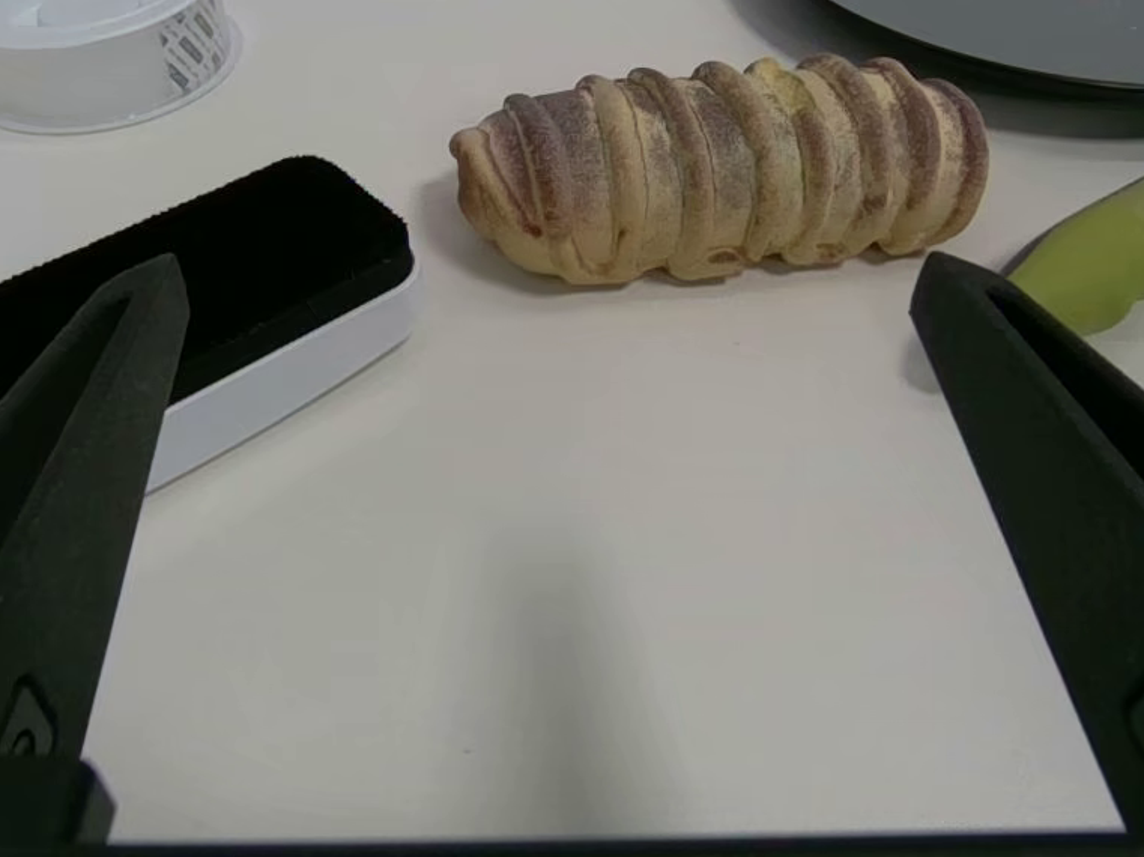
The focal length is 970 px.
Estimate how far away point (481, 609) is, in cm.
19.8
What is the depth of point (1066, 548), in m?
0.090
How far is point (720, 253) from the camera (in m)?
0.264
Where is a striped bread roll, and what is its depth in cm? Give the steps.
Pixel: (638, 175)
Edge pixels: (459, 195), (986, 142)
Apparent span = sqrt((986 - 459)**2 + (195 - 142)**2) = 530 px
Physical span ~ 14.2 cm
Distance = focal length * physical span / apparent span = 970 * 14.2 / 530 = 26.0 cm
